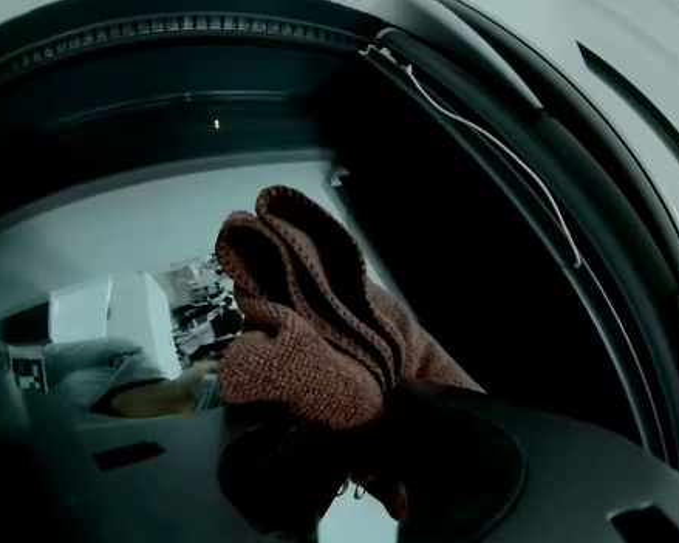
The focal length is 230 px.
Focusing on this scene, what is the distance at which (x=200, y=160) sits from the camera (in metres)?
0.298

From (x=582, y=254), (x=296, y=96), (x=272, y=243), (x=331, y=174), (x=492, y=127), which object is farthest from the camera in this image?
(x=331, y=174)

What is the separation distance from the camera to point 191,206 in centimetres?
37.2

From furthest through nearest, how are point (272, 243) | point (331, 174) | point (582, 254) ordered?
point (331, 174) > point (582, 254) > point (272, 243)

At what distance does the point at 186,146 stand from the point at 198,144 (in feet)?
0.054

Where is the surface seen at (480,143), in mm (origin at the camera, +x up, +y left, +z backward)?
(104, -109, -149)

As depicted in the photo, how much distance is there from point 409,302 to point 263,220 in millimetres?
271

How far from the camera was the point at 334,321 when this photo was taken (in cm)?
8.2

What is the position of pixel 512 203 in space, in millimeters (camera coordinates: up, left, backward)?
(49, -122, -134)

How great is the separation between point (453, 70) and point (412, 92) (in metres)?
0.062

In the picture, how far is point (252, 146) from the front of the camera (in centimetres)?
31.4

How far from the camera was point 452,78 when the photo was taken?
0.177 m

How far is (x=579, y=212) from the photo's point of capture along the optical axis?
11.4 cm

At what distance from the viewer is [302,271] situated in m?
0.086

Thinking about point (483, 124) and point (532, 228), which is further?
point (483, 124)

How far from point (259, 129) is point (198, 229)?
24.3 cm

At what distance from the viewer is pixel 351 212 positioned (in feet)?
1.354

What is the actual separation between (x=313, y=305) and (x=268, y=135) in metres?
0.318

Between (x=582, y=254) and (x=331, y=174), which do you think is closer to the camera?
(x=582, y=254)

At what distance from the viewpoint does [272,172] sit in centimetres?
38.0

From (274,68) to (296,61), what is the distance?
0.089 ft

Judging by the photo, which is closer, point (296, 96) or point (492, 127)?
point (492, 127)

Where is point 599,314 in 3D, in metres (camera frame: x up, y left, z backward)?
(-0.031, -0.168, -0.095)
